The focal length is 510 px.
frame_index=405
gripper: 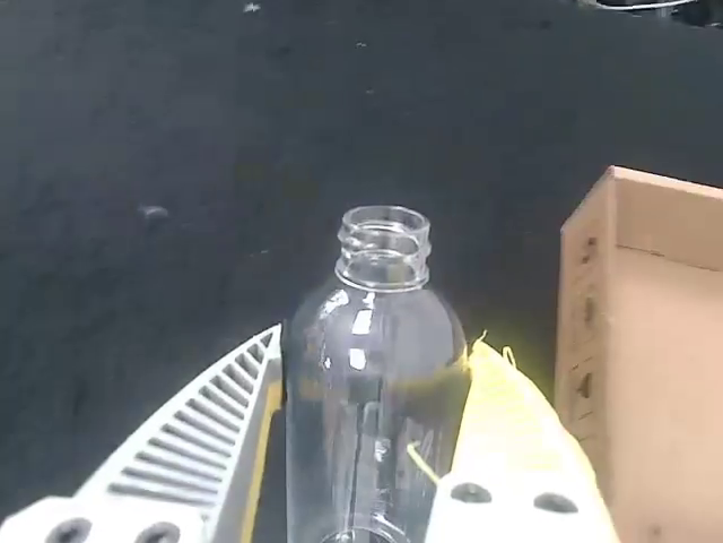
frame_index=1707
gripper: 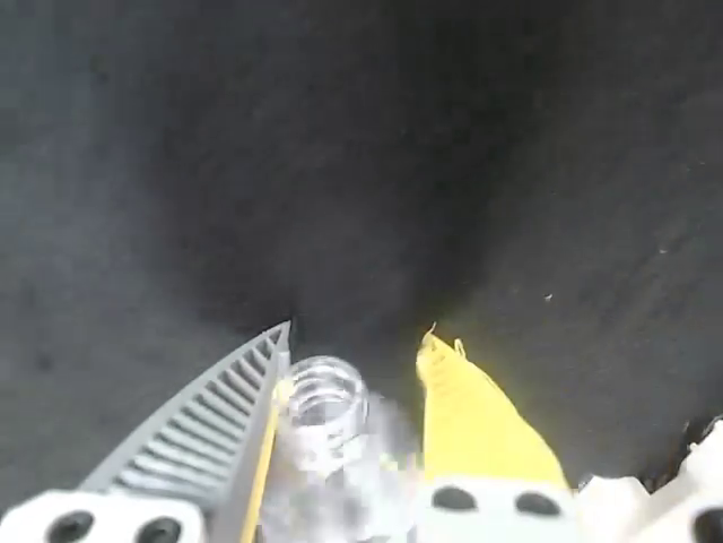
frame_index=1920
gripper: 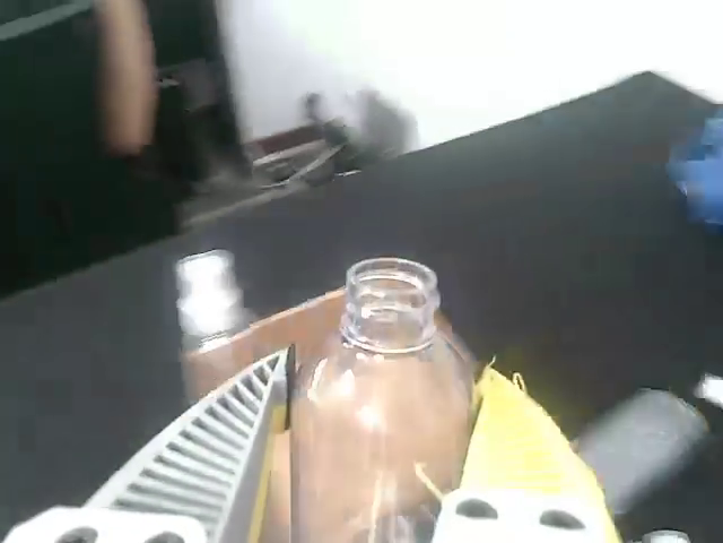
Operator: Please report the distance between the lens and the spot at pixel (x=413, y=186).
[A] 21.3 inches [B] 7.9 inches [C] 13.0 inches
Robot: [A] 21.3 inches
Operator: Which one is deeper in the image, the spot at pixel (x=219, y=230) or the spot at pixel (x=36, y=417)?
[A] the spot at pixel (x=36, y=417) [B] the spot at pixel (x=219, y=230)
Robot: [B] the spot at pixel (x=219, y=230)
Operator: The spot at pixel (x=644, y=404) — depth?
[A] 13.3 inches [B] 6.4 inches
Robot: [A] 13.3 inches
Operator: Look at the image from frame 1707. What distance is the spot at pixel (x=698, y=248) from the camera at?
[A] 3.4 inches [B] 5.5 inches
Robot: [B] 5.5 inches
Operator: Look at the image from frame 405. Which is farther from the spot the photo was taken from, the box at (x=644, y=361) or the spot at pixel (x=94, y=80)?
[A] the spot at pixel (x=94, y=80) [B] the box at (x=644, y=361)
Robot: [A] the spot at pixel (x=94, y=80)
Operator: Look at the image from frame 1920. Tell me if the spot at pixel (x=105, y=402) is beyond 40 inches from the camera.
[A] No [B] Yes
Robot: [A] No
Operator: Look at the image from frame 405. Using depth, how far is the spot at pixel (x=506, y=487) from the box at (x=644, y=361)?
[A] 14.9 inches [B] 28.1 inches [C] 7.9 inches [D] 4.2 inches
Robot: [C] 7.9 inches
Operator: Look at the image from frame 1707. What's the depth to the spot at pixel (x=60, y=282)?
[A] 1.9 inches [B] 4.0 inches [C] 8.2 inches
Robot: [B] 4.0 inches
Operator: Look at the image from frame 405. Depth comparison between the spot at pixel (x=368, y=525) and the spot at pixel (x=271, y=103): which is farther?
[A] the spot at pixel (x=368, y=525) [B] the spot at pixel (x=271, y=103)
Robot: [B] the spot at pixel (x=271, y=103)
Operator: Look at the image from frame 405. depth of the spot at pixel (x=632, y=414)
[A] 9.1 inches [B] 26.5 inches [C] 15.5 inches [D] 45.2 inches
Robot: [A] 9.1 inches
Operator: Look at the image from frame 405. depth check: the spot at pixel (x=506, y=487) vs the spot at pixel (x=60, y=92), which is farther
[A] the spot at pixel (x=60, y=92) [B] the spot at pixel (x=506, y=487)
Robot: [A] the spot at pixel (x=60, y=92)
